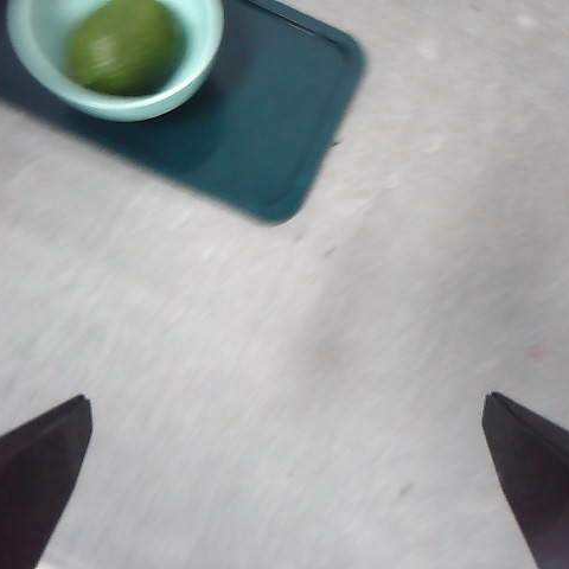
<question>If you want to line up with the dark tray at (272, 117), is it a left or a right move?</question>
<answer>left</answer>
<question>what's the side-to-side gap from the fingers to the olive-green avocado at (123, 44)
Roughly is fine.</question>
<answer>4 inches to the left</answer>
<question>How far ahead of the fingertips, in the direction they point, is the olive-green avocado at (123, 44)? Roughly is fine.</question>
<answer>10 inches</answer>
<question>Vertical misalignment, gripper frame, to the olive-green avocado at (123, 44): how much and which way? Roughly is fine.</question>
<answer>4 inches up</answer>
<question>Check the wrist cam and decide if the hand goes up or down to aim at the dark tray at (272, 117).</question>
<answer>up</answer>
